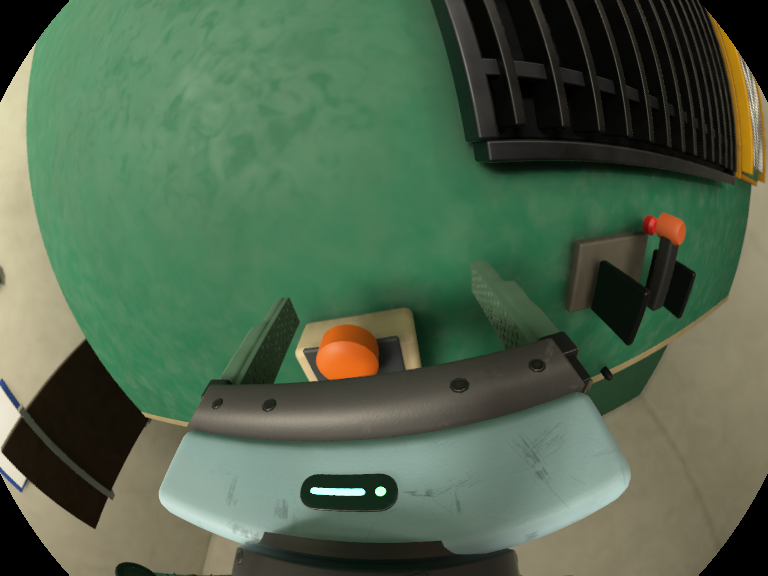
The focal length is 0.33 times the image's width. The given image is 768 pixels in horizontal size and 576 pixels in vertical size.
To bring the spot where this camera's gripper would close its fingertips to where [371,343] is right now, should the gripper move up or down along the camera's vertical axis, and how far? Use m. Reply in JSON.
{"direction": "down", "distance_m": 0.041}

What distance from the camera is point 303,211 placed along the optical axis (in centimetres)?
22.2

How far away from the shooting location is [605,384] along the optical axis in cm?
173.7

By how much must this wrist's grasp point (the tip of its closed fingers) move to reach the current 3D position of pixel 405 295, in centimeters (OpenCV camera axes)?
(2.5, 0.4, 11.1)

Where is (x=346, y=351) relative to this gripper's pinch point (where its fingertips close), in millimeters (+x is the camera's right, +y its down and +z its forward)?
(-26, 45, 38)

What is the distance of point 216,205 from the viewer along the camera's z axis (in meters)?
0.21

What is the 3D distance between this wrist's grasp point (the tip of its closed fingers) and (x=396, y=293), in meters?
0.11

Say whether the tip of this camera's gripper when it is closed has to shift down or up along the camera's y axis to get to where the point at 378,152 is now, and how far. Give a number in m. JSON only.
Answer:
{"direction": "up", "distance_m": 0.119}

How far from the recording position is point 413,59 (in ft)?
0.51

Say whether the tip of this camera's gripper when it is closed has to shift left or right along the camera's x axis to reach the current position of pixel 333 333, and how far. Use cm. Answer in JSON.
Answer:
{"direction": "left", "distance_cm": 3.8}

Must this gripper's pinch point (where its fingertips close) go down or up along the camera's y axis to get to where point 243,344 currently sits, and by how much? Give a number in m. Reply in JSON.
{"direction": "down", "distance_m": 0.025}

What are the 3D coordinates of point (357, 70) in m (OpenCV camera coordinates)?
(-0.022, -0.184, 0.162)

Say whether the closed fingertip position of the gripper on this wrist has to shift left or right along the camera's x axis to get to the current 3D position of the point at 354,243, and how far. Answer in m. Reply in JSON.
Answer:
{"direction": "left", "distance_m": 0.025}

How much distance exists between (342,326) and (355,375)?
0.04 meters

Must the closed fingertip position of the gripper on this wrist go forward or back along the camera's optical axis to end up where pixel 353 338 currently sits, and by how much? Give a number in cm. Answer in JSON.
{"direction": "forward", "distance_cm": 4.4}

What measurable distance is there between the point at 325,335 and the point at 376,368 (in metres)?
0.05

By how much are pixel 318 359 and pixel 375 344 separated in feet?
0.16

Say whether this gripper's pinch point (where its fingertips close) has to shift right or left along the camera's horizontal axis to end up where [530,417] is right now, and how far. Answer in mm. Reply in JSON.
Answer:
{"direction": "right", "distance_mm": 33}

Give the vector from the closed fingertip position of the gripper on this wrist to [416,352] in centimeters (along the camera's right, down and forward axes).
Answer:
(3.3, 5.6, 8.0)

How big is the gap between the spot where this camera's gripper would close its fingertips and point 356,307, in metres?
0.12
